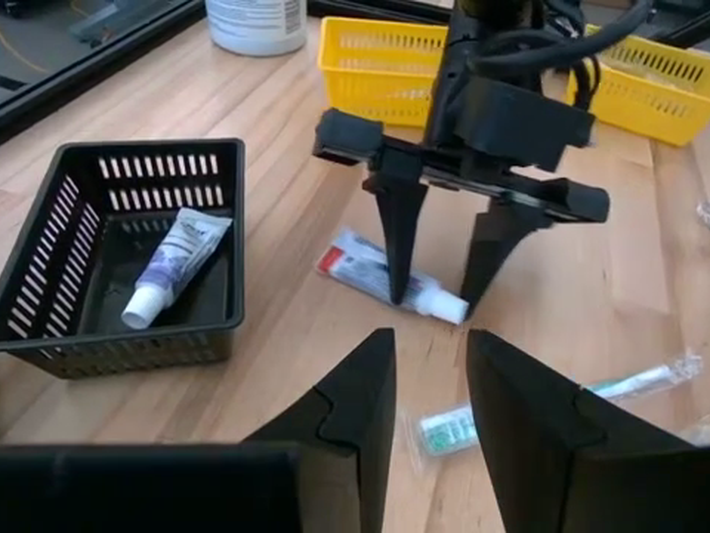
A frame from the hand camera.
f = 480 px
Prompt: Has pixel x=284, y=433 got more than 50 mm of space between it and the camera?
(a) Yes
(b) No
Response: (a)

Prompt: Is it the case that pixel x=512, y=385 is closer to the camera than pixel x=568, y=113?
(a) Yes
(b) No
Response: (a)

Prompt: Say the depth of pixel x=182, y=43.
(a) 1035 mm
(b) 1977 mm
(c) 541 mm
(d) 283 mm
Response: (c)

Prompt: What distance separates pixel x=601, y=338 from the camera?
(a) 296 mm
(b) 171 mm
(c) 515 mm
(d) 895 mm
Response: (a)

Prompt: Depth to pixel x=266, y=126, please.
(a) 440 mm
(b) 709 mm
Response: (a)

Prompt: Estimate depth: pixel x=386, y=182.
(a) 69 mm
(b) 135 mm
(c) 264 mm
(d) 35 mm
Response: (c)

